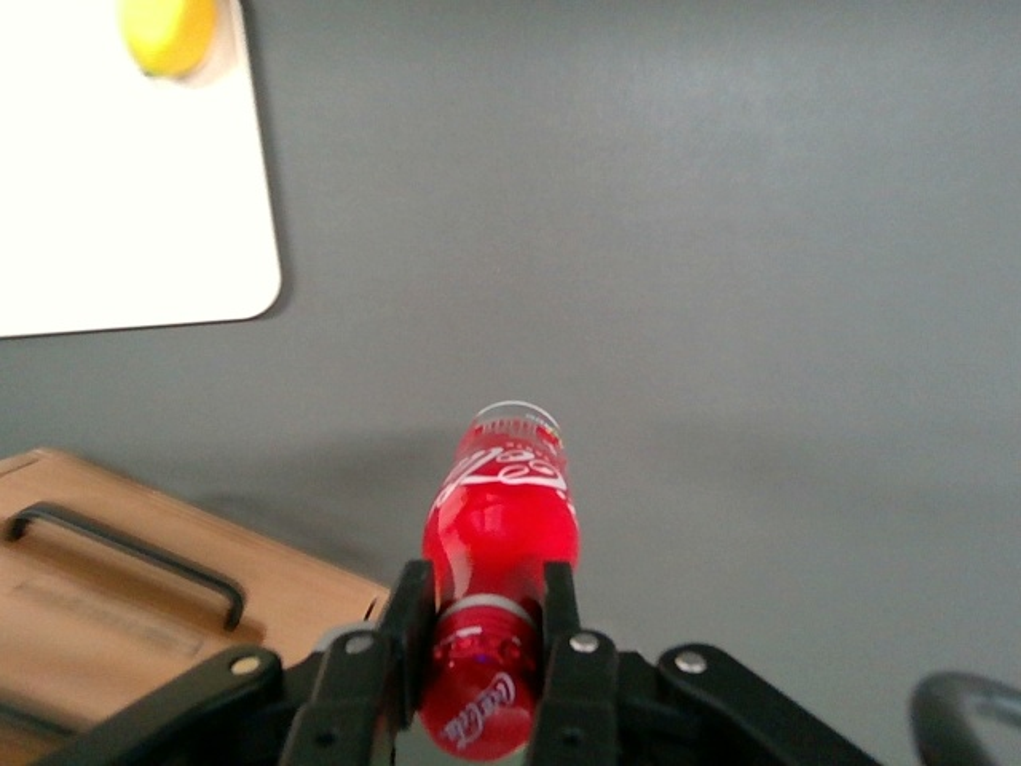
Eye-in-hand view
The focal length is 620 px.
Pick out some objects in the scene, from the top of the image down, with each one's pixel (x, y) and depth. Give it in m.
white cutting board: [130, 198]; 0.490 m
wooden drawer cabinet: [112, 588]; 0.406 m

